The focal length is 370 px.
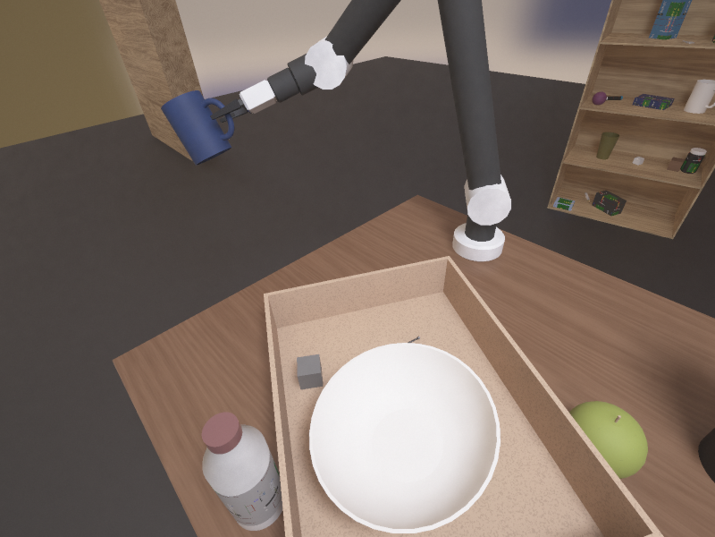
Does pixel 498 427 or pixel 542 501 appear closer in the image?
pixel 498 427

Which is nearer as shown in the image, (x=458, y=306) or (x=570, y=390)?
(x=570, y=390)

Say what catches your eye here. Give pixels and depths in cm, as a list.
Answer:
- mug [198,125]: 62.4 cm
- block [309,371]: 49.2 cm
- bottle [241,471]: 31.7 cm
- bowl [404,438]: 40.7 cm

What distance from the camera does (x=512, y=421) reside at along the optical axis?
458 mm

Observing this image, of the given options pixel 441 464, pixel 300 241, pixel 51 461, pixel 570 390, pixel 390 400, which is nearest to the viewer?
pixel 441 464

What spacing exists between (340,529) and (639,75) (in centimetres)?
222.6

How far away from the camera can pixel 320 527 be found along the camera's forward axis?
1.249 feet

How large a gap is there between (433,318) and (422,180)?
1.908m

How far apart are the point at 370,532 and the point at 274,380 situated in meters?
0.185

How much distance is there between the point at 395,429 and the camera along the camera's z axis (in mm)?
416

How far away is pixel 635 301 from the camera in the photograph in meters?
0.609

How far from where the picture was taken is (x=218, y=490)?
321 millimetres

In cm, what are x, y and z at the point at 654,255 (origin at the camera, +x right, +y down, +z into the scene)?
(134.3, -5.9, 167.8)

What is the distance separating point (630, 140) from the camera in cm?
188.2

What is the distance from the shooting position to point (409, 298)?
24.92 inches

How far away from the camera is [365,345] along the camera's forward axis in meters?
0.562

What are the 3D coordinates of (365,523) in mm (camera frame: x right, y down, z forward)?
(7, 213, 311)

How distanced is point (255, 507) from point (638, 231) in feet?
6.990
